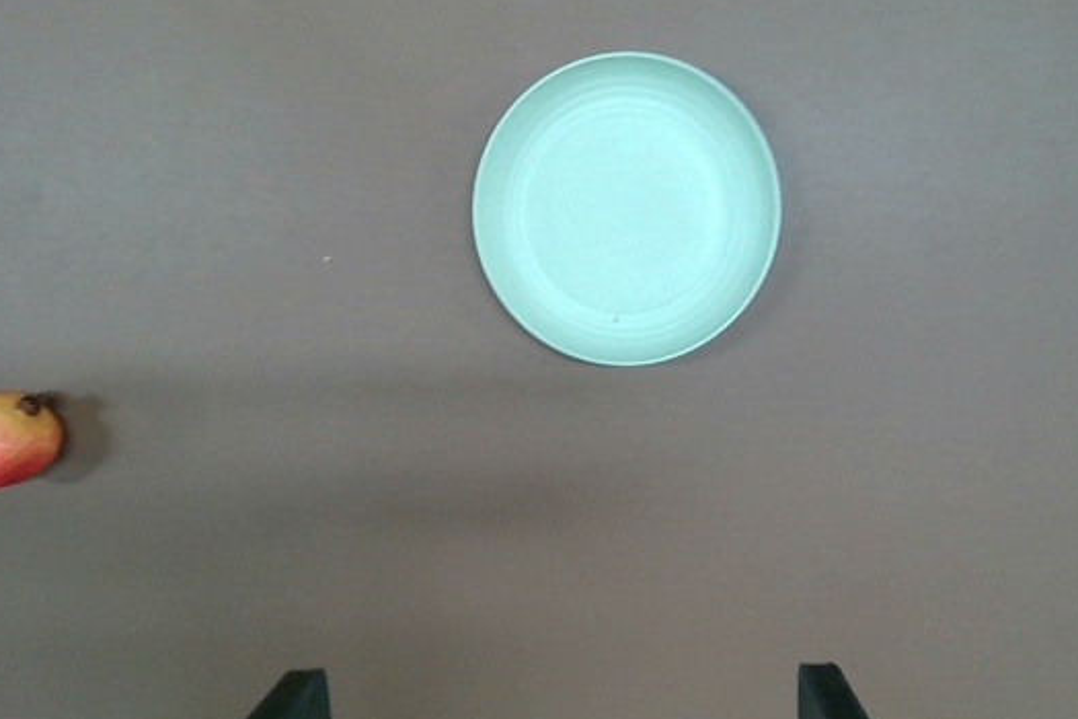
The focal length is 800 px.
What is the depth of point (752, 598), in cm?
65.3
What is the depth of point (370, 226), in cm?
61.6
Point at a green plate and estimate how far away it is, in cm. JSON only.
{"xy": [627, 208], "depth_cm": 60.1}
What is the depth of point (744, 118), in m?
0.573
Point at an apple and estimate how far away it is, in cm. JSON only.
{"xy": [9, 442], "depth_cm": 60.6}
